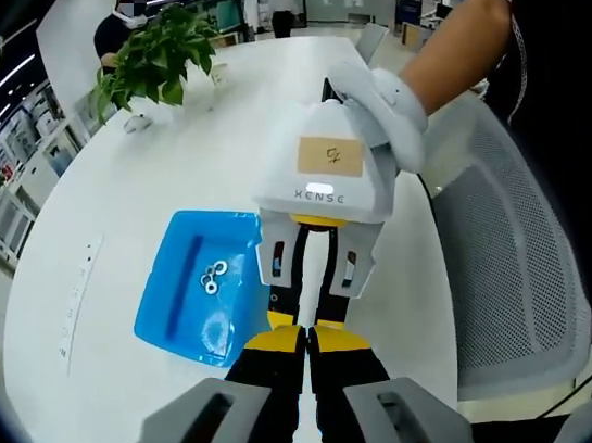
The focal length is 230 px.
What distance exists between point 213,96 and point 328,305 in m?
0.717

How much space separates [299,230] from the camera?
156 millimetres

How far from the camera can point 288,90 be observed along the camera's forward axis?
57.9cm

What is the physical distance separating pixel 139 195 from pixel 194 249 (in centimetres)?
21.2

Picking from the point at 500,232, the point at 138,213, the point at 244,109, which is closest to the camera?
the point at 500,232

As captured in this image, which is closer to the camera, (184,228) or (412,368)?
(412,368)

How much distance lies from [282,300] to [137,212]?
352 mm

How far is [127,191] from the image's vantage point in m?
0.394

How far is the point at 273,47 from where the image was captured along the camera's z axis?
1.037m

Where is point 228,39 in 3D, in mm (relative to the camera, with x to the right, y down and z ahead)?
(-808, -2105, 1959)

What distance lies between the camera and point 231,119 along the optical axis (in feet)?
1.645

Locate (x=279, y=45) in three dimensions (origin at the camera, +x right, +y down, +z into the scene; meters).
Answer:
(-0.110, -1.050, 1.070)

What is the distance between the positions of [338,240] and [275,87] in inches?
24.31

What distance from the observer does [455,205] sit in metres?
0.299

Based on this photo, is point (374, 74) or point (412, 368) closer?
point (374, 74)

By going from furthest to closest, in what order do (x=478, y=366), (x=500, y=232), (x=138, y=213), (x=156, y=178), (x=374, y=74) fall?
(x=156, y=178)
(x=138, y=213)
(x=500, y=232)
(x=478, y=366)
(x=374, y=74)

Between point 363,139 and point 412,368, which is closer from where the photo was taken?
point 363,139

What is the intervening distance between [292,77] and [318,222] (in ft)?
2.379

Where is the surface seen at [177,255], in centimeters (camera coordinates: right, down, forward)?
(-15.4, 4.4, 26.7)

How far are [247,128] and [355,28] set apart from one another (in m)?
6.121

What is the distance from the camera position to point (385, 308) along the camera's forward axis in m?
0.231

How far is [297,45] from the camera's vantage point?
40.22 inches

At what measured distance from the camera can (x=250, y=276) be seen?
23.7 cm
